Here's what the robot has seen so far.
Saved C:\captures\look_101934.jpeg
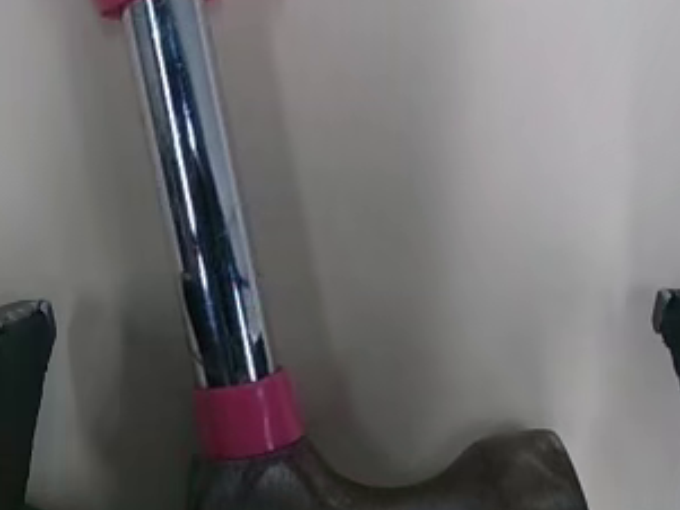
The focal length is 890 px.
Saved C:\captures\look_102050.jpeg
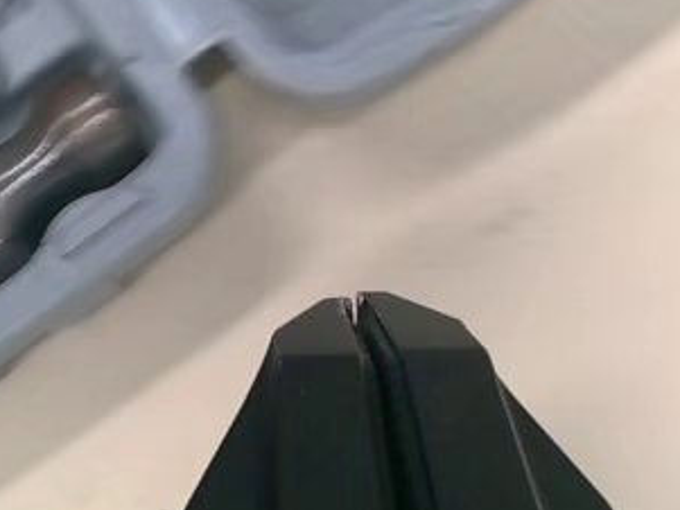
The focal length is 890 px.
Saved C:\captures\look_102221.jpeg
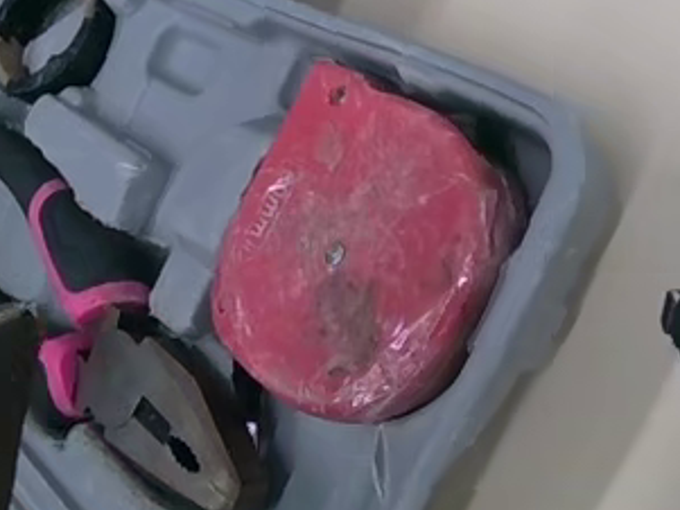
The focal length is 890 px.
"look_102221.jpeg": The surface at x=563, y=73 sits 6.5 inches from the camera.
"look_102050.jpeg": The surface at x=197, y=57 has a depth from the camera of 5.4 inches.
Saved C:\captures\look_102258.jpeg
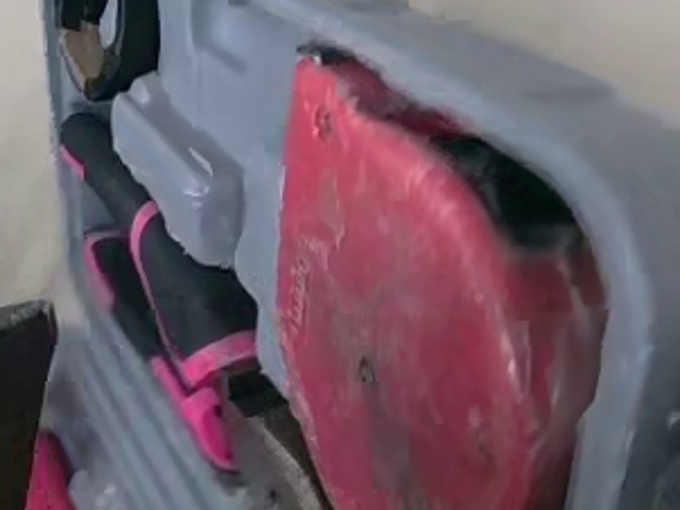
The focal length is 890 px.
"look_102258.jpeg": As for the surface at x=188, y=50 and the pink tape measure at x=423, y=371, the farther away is the surface at x=188, y=50.
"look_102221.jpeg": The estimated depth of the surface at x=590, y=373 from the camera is 6.0 inches.
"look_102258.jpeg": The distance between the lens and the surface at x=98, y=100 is 7.5 inches.
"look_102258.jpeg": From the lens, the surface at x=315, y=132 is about 4.1 inches away.
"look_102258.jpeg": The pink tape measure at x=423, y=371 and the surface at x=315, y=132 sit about 1.2 inches from each other.
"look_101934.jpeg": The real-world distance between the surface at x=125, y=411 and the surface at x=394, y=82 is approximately 2.0 inches.
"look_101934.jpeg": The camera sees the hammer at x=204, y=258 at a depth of 3.8 inches.
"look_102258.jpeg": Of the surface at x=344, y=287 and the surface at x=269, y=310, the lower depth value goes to the surface at x=344, y=287.
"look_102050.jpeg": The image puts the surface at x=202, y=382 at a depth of 5.8 inches.
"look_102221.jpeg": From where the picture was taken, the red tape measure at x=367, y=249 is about 6.2 inches away.
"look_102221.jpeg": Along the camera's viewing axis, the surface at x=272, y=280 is 6.8 inches out.
